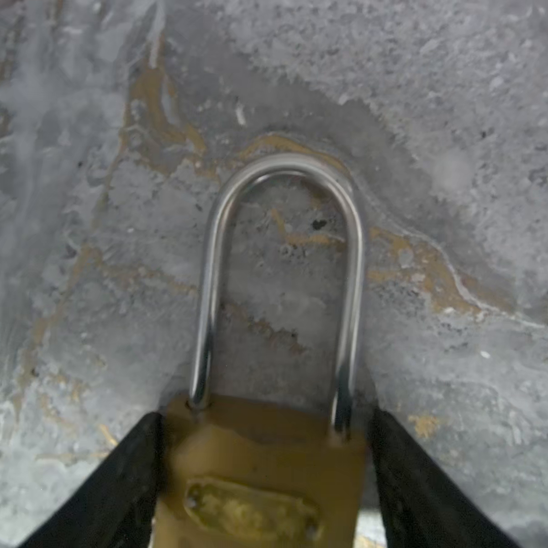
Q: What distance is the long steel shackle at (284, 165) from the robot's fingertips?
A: roughly 77mm
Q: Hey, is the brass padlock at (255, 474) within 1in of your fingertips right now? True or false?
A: true
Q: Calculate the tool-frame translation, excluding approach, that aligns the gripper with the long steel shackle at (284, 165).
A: 6mm right, 69mm up
